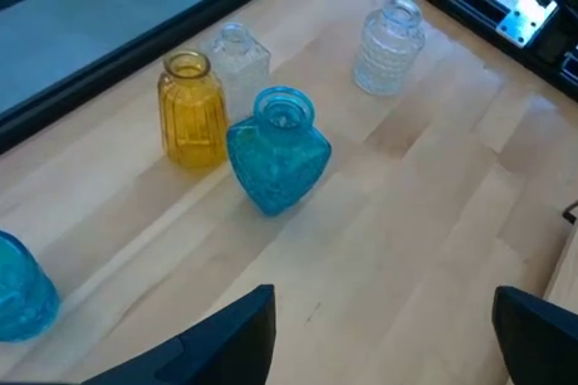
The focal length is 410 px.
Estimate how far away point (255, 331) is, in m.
0.087
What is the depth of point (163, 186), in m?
0.397
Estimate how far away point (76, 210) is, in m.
0.367
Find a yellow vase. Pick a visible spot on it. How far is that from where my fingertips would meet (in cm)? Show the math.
Where the fingertips would meet: at (384, 301), depth ~ 11.0 cm
Yellow vase: at (190, 89), depth ~ 33.9 cm
Forward = object depth - fingertip depth = 33.9 - 11.0 = 22.9 cm
Right of the fingertips ~ -14.1 cm
Down from the fingertips ~ -13.7 cm
Distance = sqrt(forward**2 + right**2 + down**2) = sqrt(22.9**2 + (-14.1)**2 + (-13.7)**2) = 30.2 cm
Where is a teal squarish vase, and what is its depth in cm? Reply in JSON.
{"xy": [0, 301], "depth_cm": 25.3}
